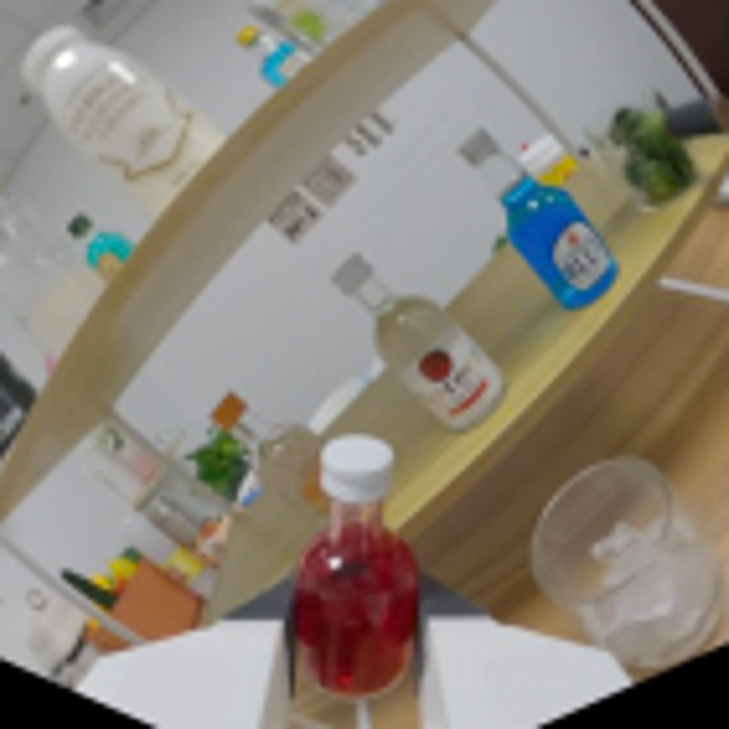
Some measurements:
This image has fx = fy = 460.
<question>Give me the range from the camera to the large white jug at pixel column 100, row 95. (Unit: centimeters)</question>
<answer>Approximately 15.0 cm.</answer>
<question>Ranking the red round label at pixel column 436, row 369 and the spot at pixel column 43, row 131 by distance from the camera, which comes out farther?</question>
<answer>The spot at pixel column 43, row 131.</answer>
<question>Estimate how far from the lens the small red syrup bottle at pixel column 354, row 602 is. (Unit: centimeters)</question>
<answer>Approximately 9.2 cm.</answer>
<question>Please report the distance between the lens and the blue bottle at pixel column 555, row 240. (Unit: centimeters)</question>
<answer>Approximately 19.1 cm.</answer>
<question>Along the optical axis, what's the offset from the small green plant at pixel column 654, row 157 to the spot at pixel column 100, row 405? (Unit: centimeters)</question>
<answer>Approximately 11.4 cm.</answer>
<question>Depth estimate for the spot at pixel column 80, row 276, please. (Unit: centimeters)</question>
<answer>Approximately 18.8 cm.</answer>
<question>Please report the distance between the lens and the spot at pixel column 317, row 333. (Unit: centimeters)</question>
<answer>Approximately 203.1 cm.</answer>
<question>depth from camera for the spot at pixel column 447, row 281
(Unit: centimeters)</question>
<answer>Approximately 203.1 cm.</answer>
